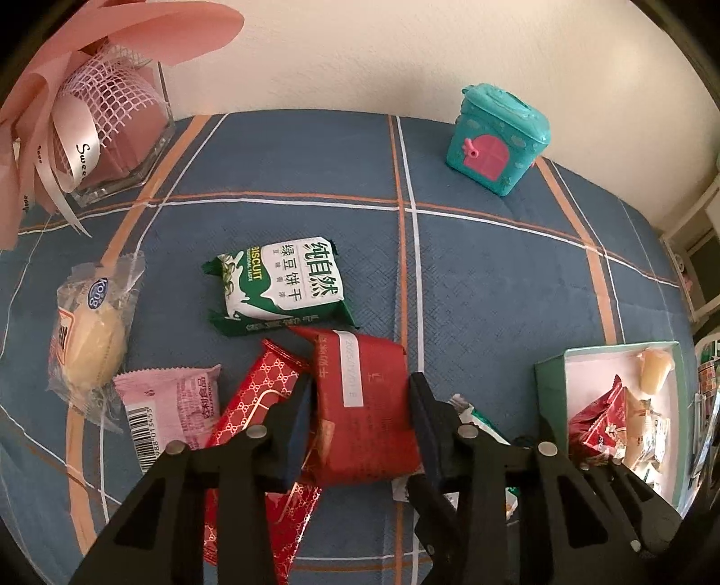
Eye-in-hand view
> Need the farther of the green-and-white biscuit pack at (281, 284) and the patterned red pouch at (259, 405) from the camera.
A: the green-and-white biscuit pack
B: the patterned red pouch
A
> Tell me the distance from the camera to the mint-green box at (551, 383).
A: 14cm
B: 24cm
A
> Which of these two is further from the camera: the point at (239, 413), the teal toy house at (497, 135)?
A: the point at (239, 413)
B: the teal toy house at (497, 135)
B
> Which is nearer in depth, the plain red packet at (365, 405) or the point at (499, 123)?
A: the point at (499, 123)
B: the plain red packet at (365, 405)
B
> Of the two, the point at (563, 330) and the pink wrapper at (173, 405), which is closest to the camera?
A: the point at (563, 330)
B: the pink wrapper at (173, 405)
B
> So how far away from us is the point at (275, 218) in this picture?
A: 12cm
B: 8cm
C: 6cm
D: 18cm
D
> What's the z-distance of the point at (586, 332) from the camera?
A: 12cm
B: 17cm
B
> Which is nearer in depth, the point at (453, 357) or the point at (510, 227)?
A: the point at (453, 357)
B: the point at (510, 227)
A
